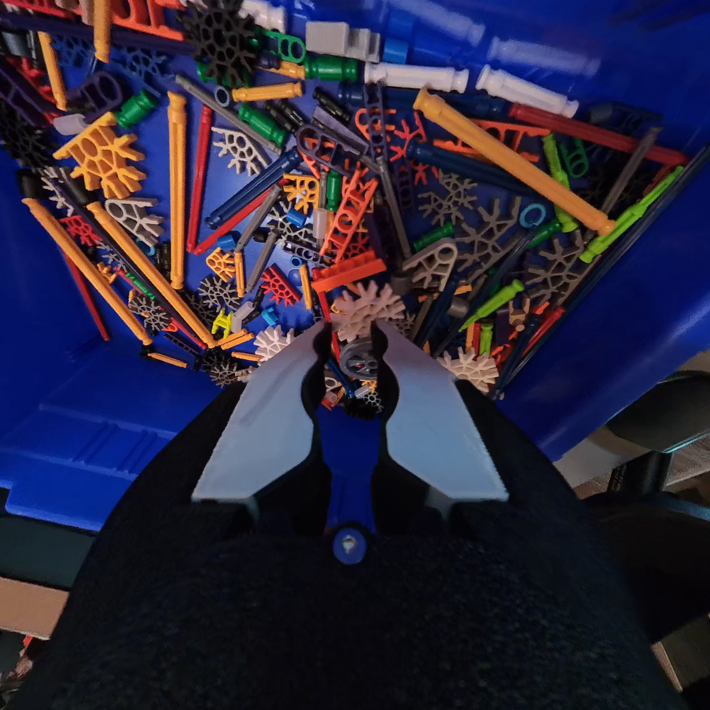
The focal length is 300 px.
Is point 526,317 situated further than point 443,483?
Yes

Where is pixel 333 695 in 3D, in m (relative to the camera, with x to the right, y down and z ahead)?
(-0.003, 0.042, 0.037)

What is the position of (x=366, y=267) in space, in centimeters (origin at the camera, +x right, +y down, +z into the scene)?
(0.5, -3.8, 13.0)

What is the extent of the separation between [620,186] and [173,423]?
0.792 ft

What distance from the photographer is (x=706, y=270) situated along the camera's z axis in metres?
0.091

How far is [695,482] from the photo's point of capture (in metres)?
1.326

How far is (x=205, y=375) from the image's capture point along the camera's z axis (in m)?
0.211

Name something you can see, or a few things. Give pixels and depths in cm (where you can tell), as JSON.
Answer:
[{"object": "orange-red brick", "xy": [347, 273], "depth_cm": 13.3}, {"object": "tan snowflake connector", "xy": [367, 309], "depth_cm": 13.9}, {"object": "white snowflake connector", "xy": [274, 342], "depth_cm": 17.3}, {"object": "grey spoked wheel", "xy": [359, 362], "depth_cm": 16.5}, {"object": "blue bin", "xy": [76, 430], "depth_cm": 17.0}, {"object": "thin red rod", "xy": [333, 334]}]

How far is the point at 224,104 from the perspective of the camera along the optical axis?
107 millimetres

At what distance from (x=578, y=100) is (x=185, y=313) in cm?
19.2

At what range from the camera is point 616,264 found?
0.396 feet

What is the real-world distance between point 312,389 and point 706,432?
250 mm

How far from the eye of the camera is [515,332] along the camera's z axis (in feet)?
0.501

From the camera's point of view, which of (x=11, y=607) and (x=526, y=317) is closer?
(x=526, y=317)

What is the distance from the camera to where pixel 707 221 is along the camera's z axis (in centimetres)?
9.3

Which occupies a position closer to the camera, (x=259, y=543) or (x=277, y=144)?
(x=259, y=543)

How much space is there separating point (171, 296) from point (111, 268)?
0.128 feet

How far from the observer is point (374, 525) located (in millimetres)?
166
